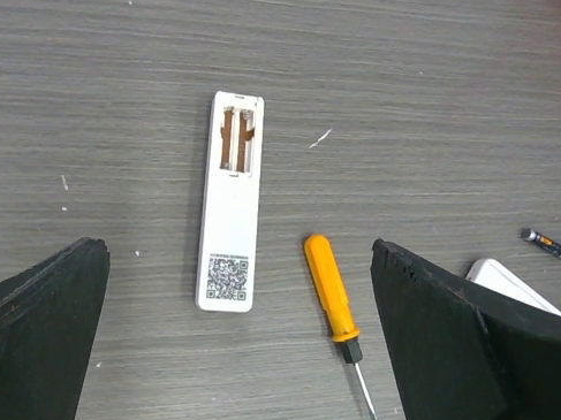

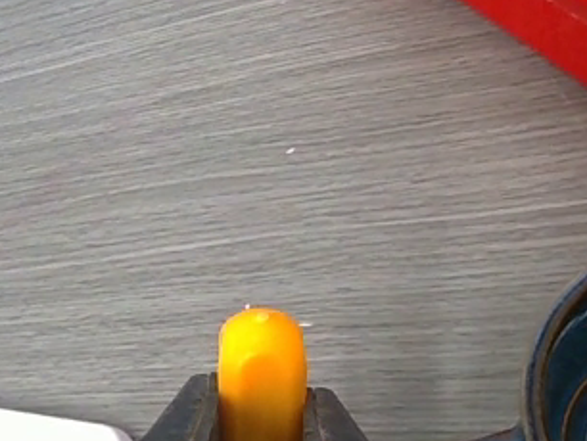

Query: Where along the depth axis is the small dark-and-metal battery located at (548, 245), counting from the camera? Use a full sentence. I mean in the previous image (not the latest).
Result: In camera coordinates, the small dark-and-metal battery located at (548, 245) has a depth of 38 cm.
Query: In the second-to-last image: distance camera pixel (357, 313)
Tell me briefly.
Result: Pixel (357, 313) is at a depth of 33 cm.
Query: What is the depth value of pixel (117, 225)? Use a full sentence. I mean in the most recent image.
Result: The estimated depth of pixel (117, 225) from the camera is 28 cm.
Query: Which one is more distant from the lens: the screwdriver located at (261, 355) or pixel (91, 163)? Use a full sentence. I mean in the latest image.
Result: Of the screwdriver located at (261, 355) and pixel (91, 163), the more remote from the camera is pixel (91, 163).
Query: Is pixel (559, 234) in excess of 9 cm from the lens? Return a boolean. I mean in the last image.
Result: True
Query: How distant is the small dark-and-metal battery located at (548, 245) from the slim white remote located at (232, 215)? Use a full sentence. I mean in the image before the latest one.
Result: The slim white remote located at (232, 215) and the small dark-and-metal battery located at (548, 245) are 26 cm apart.
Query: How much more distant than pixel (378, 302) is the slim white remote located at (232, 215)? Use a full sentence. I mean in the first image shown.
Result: The difference in camera distance, the slim white remote located at (232, 215) minus pixel (378, 302), is 15 cm.
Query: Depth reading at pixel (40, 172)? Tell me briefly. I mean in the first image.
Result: The range from the camera to pixel (40, 172) is 28 cm.
